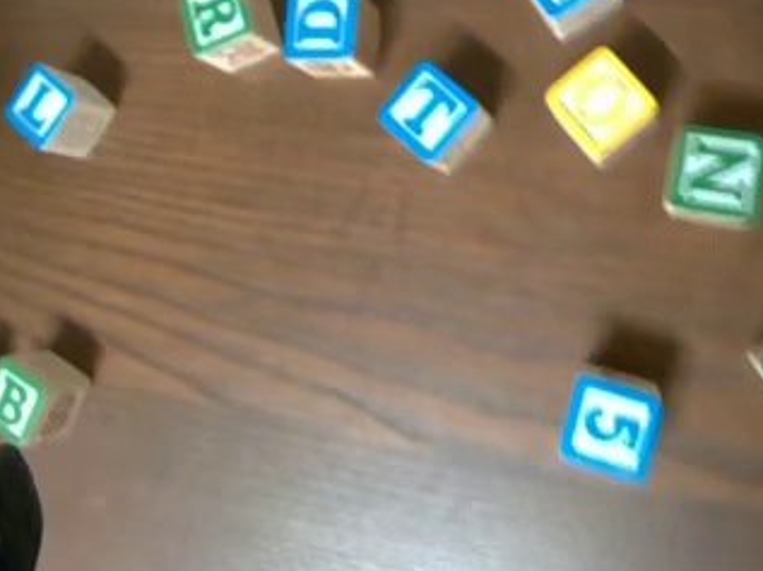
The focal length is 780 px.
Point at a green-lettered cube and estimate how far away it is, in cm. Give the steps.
Position in the image: (720, 157)
Edge pixels: (709, 223), (725, 131)
Span in pixels = sqrt((725 - 709)**2 + (223 - 131)**2) = 93 px
Physical span ~ 3.3 cm
Depth = focal length * physical span / span in pixels = 780 * 3.3 / 93 = 27.7 cm
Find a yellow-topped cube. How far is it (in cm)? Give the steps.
Position in the image: (602, 107)
Edge pixels: (571, 68), (630, 138)
Span in pixels = sqrt((630 - 571)**2 + (138 - 68)**2) = 92 px
Physical span ~ 3.4 cm
Depth = focal length * physical span / span in pixels = 780 * 3.4 / 92 = 28.8 cm
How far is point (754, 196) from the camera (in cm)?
26.6
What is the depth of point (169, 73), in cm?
37.2
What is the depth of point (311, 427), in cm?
33.6
